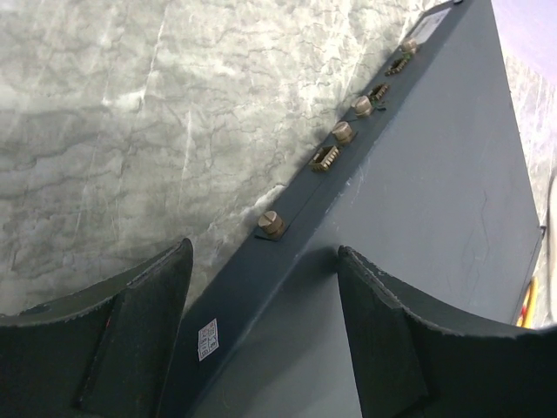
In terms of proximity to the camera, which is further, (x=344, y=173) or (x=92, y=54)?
(x=344, y=173)

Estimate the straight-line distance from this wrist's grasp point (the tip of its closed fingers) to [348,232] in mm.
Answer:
40

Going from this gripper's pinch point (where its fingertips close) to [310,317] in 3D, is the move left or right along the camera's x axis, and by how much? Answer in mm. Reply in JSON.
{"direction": "right", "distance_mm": 20}

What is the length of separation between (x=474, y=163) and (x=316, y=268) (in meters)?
0.17

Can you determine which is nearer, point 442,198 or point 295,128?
point 295,128

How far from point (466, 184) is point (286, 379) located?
185 millimetres

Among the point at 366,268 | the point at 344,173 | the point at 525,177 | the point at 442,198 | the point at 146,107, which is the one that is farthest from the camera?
the point at 525,177

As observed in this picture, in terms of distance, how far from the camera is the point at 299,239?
14.6cm

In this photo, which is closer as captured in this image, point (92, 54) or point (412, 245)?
point (92, 54)

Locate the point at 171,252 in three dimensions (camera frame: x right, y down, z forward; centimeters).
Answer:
(-4.1, 1.6, 13.1)

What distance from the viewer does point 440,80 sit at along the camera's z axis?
205mm

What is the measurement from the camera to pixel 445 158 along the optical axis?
0.21 m

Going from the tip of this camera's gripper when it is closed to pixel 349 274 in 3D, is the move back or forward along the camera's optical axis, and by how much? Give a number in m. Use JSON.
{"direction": "back", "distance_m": 0.021}

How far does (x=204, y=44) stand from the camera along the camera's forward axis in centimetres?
15.3

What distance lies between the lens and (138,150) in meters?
0.14

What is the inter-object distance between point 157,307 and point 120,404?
0.03 metres

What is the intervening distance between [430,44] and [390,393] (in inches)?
8.37

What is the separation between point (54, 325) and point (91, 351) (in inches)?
0.59

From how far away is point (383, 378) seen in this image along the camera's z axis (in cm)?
8.9

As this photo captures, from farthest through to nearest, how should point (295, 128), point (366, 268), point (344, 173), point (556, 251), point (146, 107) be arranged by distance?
point (556, 251)
point (295, 128)
point (344, 173)
point (146, 107)
point (366, 268)

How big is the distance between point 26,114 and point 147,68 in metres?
0.05

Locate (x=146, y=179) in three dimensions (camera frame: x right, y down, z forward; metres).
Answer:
(-0.054, -0.013, 0.141)

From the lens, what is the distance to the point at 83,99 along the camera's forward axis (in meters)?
0.12

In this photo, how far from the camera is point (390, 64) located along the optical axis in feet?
0.75

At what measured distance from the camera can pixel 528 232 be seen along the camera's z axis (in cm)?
34.2

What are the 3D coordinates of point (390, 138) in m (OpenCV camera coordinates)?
(0.058, -0.038, 0.175)

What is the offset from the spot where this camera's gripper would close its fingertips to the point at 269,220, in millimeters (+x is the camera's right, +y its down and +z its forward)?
(2, -13, 9)
